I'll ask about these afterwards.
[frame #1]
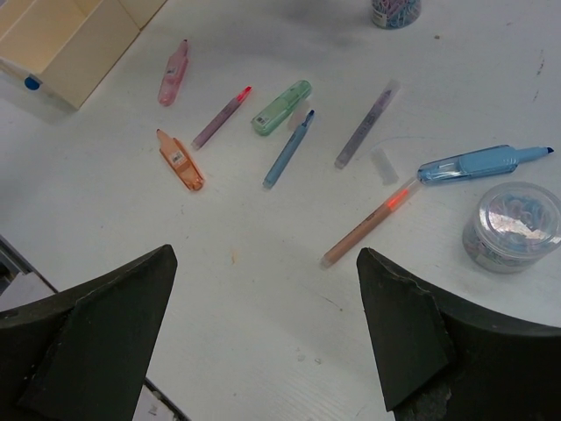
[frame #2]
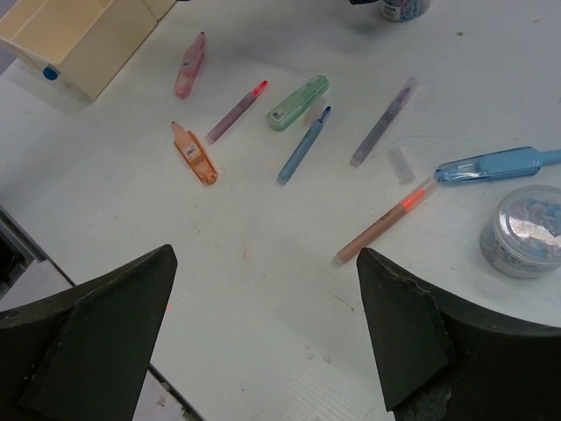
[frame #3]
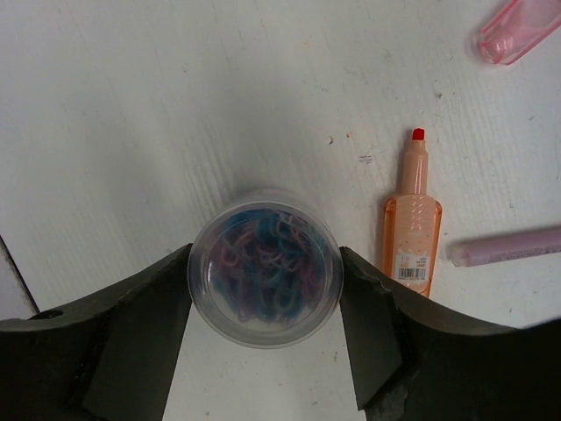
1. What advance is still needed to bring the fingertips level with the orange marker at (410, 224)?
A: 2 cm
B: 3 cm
A
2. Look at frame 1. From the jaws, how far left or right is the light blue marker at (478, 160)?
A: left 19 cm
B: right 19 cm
B
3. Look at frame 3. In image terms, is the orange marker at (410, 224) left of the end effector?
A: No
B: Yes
A
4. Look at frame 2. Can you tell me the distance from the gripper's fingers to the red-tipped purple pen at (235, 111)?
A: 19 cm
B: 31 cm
B
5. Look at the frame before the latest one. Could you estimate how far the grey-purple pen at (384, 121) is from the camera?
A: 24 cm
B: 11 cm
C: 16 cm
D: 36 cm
D
